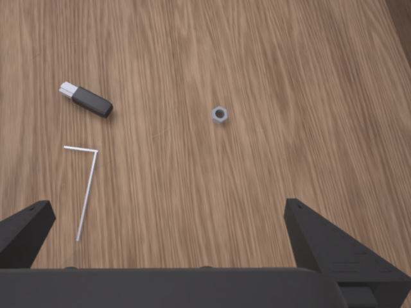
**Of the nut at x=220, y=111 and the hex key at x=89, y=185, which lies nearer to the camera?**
the hex key

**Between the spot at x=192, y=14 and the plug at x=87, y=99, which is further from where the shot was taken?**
the spot at x=192, y=14

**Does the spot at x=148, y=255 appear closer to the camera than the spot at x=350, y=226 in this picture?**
yes

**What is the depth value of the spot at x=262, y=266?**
28.3 centimeters

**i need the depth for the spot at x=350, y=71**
37.2 centimeters

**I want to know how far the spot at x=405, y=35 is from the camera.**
141.2 centimeters

